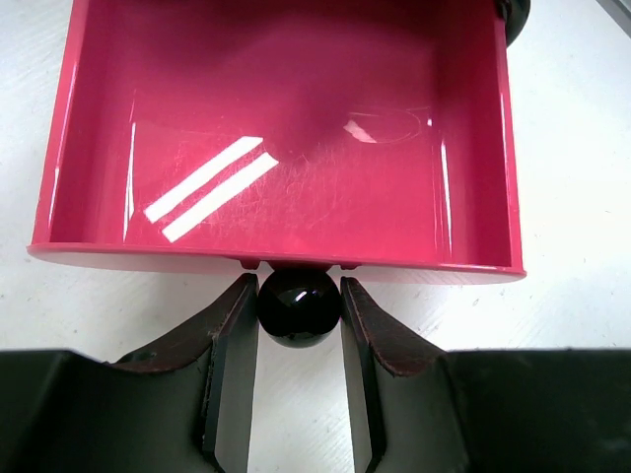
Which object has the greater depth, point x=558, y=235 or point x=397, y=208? Point x=558, y=235
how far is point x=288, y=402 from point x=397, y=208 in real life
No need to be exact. 13 centimetres
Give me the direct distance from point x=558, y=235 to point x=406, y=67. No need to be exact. 18 centimetres
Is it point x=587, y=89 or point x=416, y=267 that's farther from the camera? Point x=587, y=89
